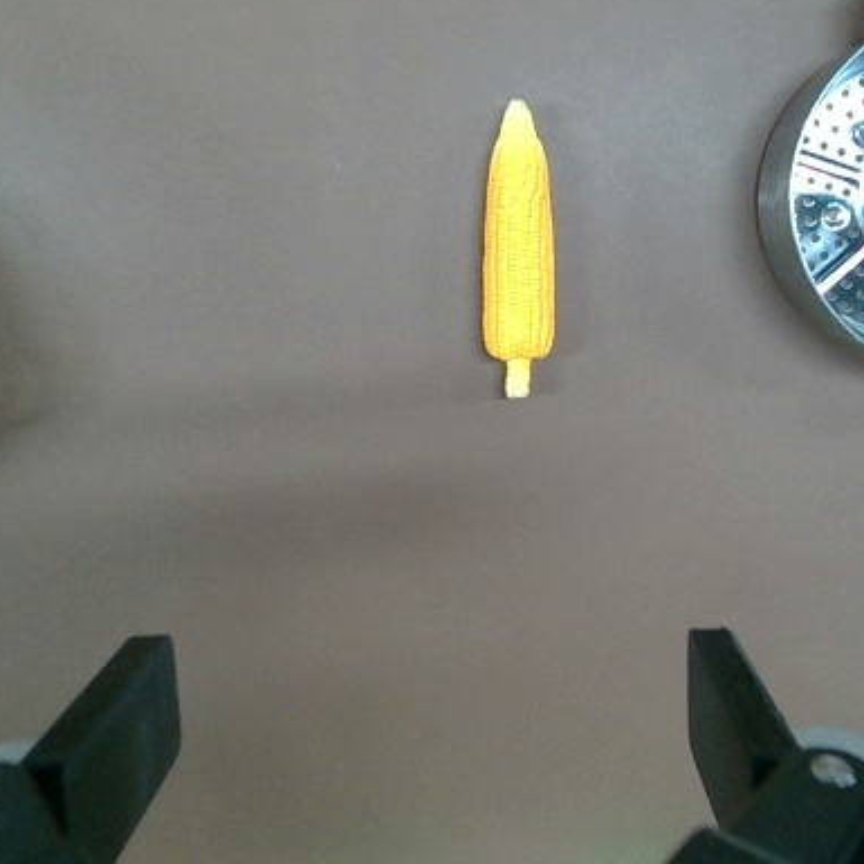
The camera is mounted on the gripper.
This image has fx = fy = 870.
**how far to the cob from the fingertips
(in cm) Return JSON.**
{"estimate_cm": 43.8}

